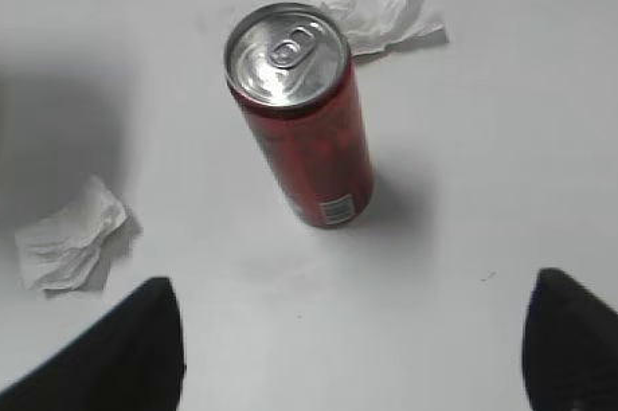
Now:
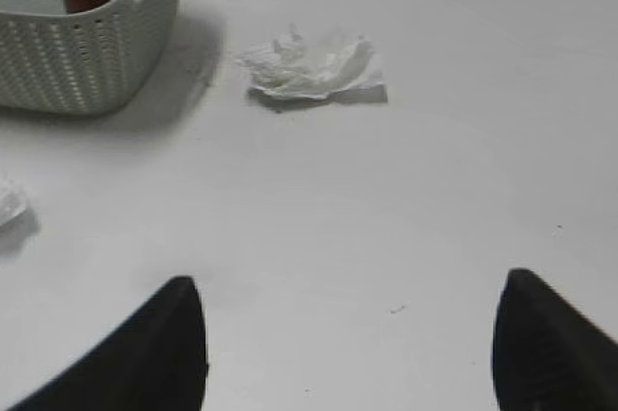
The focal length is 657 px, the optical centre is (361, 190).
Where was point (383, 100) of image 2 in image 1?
[444, 41]
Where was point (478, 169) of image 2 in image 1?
[550, 112]
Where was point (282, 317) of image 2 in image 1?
[373, 296]
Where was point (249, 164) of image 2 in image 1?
hidden
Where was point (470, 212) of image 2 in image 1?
[544, 163]
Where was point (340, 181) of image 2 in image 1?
[410, 144]
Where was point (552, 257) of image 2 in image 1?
out of view
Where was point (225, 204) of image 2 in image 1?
hidden
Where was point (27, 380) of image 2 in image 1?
hidden
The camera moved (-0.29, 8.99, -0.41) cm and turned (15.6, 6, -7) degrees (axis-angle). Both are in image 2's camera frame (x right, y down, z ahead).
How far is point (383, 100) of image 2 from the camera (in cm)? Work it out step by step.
Match in image 1: (444, 41)
Lens distortion: small
Corrected for the turn = (444, 41) rotated by (-15.6, -6, 7) degrees = (380, 229)
Parallax in y = 229 - 100 = 129 px
Pixels from centre = 229 - 190 = 39 px
Depth = (focal length · move down - pixels from centre · move ahead) / parallax = (657 · 8.99 - 39 · (-0.41)) / 129 = (5906.43 - (-15.99)) / 129 = 5922.42 / 129 = 45.9 cm
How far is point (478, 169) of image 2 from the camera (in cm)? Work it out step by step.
Match in image 1: (550, 112)
Lens distortion: small
Corrected for the turn = (550, 112) rotated by (-15.6, -6, 7) degrees = (476, 311)
Parallax in y = 311 - 169 = 142 px
Pixels from centre = 311 - 190 = 121 px
Depth = (focal length · move down - pixels from centre · move ahead) / parallax = (657 · 8.99 - 121 · (-0.41)) / 142 = (5906.43 - (-49.61)) / 142 = 5956.04 / 142 = 41.9 cm
